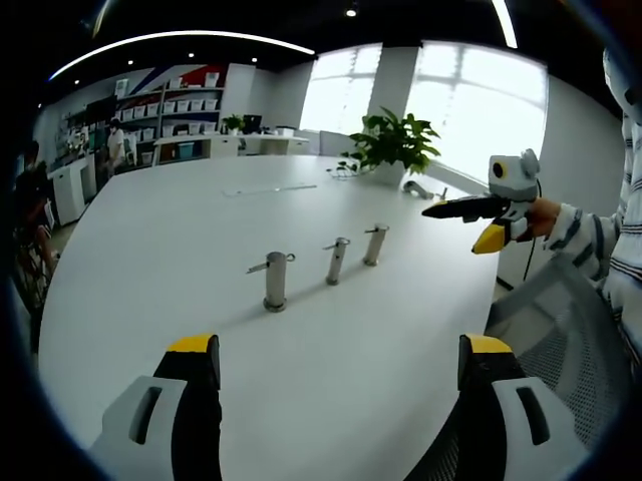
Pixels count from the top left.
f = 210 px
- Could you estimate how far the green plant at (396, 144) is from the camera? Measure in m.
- Roughly 0.828 m
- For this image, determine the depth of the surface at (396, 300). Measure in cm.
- Roughly 27.1 cm
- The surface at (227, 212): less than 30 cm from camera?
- No
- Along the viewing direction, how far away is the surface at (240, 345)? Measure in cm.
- Roughly 17.0 cm
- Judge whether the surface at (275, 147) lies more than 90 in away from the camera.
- Yes
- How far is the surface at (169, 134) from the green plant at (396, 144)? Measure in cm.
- Roughly 512.9 cm
